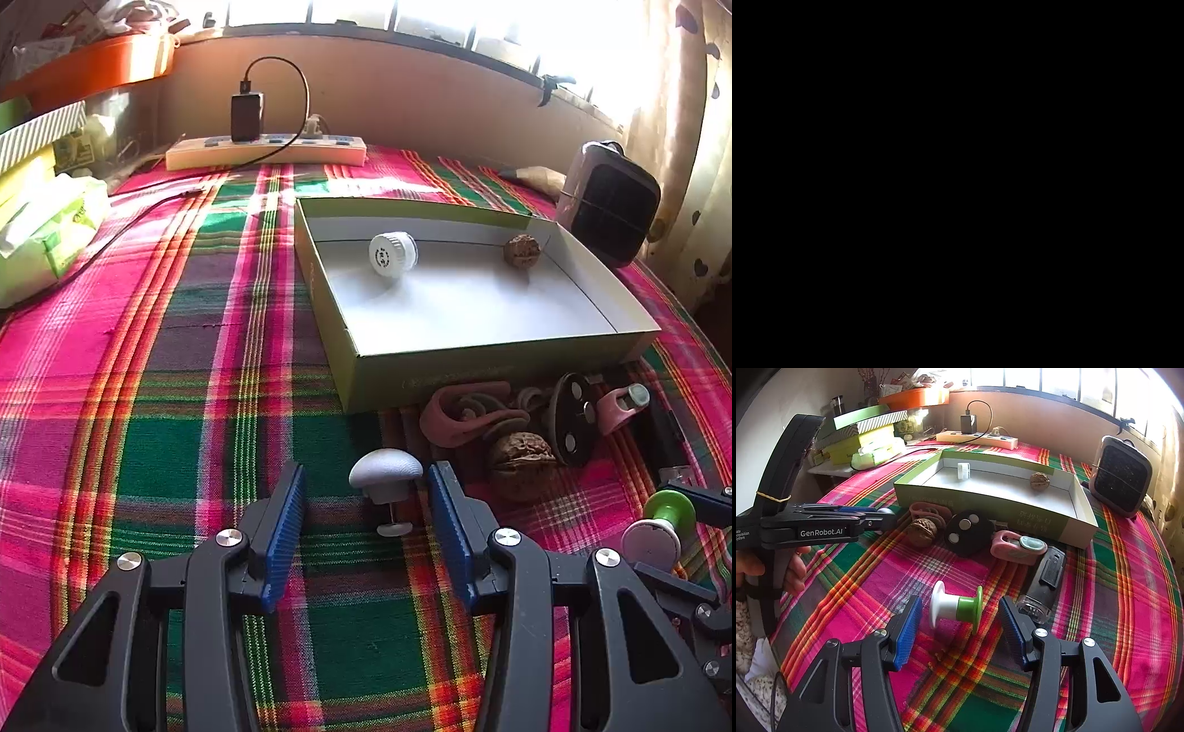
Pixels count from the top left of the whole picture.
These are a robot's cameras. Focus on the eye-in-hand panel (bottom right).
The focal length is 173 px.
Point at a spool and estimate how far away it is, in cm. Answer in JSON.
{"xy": [957, 609], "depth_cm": 10.2}
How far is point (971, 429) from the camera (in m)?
0.417
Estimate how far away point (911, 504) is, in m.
0.205
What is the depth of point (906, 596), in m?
0.135
